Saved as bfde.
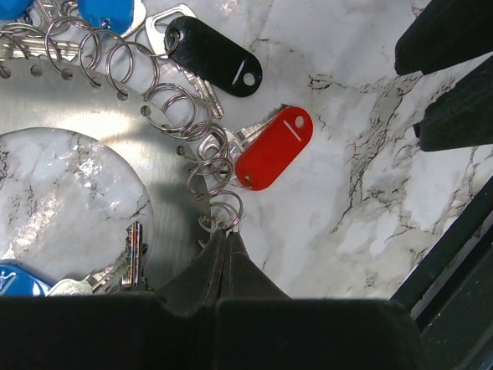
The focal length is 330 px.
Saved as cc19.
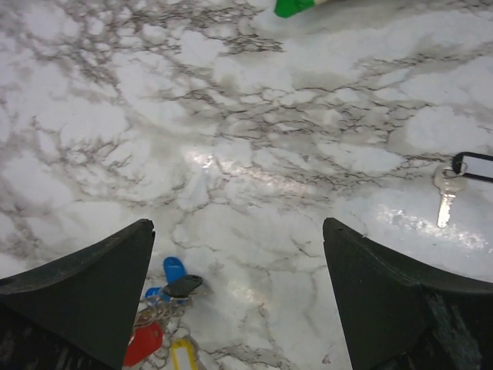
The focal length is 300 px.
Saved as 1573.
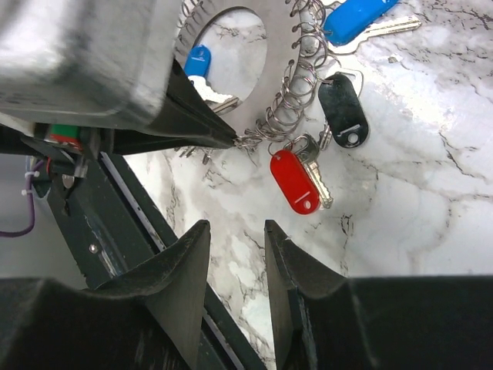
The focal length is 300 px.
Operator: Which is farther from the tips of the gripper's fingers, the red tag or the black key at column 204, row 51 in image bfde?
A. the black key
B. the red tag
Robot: A
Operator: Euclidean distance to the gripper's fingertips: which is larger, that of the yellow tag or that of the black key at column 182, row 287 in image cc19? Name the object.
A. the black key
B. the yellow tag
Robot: B
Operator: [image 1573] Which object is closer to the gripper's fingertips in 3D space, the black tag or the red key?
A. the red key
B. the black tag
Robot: A
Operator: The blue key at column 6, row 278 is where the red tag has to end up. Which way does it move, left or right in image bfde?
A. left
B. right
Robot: A
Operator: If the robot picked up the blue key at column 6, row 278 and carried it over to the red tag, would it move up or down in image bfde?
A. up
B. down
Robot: A
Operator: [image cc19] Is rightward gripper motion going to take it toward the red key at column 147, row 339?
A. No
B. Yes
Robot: A
